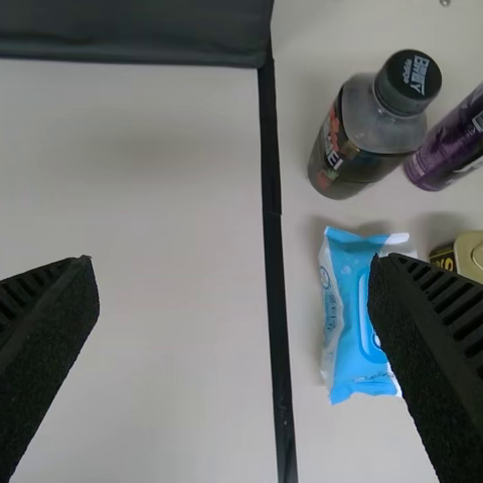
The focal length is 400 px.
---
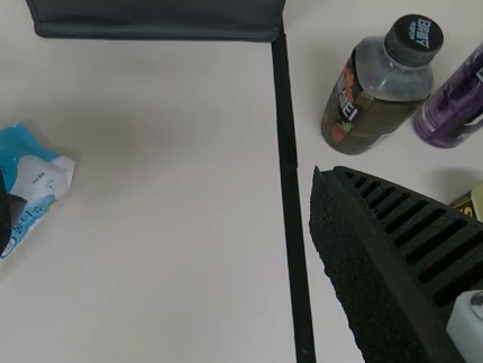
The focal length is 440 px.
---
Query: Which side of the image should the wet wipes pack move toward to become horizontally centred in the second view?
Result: right
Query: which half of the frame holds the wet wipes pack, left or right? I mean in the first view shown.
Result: right
